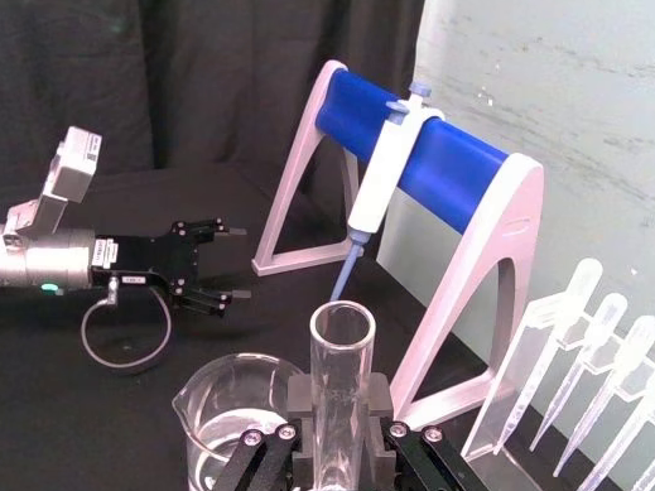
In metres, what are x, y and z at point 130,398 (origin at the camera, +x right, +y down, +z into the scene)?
(-0.189, 0.146, 0.467)

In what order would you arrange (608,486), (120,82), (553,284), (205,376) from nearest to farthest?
(205,376) < (608,486) < (120,82) < (553,284)

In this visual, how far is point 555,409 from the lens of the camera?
1.261 ft

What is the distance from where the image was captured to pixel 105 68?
734 millimetres

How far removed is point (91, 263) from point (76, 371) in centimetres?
12.2

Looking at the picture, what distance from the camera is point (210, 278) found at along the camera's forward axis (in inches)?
25.00

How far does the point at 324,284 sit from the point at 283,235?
12.5 centimetres

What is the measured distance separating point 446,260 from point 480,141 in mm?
645

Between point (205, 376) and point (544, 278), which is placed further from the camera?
point (544, 278)

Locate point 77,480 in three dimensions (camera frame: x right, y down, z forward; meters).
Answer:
(-0.204, 0.192, 0.395)

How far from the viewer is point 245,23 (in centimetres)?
80.4

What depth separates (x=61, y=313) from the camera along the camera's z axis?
54.3cm

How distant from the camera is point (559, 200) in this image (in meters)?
0.780

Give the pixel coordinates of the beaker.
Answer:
(198, 419)

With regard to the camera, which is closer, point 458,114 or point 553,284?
point 553,284

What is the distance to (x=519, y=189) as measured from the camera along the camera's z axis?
0.359 meters

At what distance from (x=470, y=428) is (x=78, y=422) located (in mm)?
371

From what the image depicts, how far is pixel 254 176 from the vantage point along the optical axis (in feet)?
2.947

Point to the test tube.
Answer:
[341, 347]
